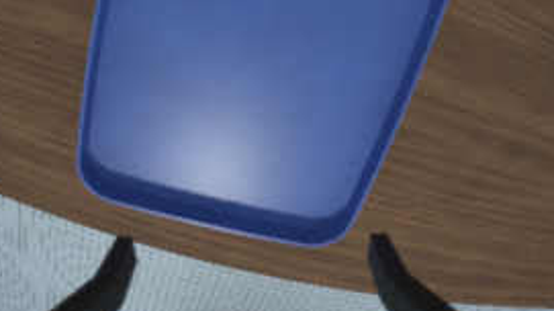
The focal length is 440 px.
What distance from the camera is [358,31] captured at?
0.32 metres

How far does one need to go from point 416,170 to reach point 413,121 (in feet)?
0.17

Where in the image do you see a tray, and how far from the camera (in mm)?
(254, 41), 323 mm

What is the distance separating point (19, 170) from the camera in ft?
1.23

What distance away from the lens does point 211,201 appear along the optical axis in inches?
15.58

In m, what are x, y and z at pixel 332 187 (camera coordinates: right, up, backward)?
(0.050, -0.029, -0.394)

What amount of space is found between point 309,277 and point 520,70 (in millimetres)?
295

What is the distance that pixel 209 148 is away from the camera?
1.206ft

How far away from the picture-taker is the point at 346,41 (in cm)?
32.7

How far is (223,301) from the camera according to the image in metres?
1.63

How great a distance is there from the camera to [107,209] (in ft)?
1.31

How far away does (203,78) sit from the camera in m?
0.34

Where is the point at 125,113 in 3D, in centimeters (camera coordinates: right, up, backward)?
(-12.6, 3.3, -34.8)
